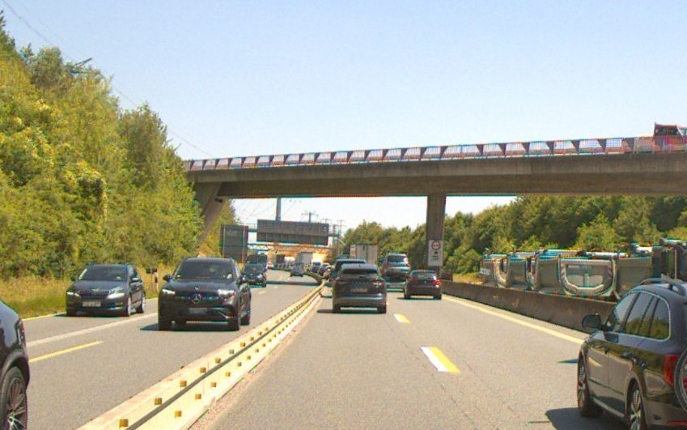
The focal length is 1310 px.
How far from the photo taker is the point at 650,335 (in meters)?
11.2

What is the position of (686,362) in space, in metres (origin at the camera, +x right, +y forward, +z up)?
(2.54, 9.53, -1.04)

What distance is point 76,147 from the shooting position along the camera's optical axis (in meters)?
61.8

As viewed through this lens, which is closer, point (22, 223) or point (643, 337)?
point (643, 337)

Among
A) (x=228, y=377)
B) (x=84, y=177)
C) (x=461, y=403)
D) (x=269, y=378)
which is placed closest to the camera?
(x=461, y=403)

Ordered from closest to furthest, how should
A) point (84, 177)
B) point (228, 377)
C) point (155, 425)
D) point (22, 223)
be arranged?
point (155, 425)
point (228, 377)
point (22, 223)
point (84, 177)

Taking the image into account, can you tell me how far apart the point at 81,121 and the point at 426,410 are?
59.6 meters

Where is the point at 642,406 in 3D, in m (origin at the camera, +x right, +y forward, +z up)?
(2.60, 11.19, -1.59)

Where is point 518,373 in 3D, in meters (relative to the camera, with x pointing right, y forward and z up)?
(2.58, 19.19, -2.23)

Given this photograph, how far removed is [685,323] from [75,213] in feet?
171

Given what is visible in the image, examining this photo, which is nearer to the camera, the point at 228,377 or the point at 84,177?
the point at 228,377

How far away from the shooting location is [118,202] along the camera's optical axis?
224 feet

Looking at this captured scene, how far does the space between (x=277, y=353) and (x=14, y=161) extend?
33.6 m

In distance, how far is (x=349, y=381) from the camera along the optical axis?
17.4 metres

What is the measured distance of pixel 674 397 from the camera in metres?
9.58

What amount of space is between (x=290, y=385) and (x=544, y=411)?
3860 millimetres

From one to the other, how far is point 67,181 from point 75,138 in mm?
6571

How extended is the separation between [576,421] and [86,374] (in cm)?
776

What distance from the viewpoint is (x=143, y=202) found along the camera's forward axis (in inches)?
3086

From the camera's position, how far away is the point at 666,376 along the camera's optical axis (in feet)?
31.5

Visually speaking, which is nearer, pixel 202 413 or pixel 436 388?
pixel 202 413

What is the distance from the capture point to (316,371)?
19271mm

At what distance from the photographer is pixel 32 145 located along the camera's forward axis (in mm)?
54067
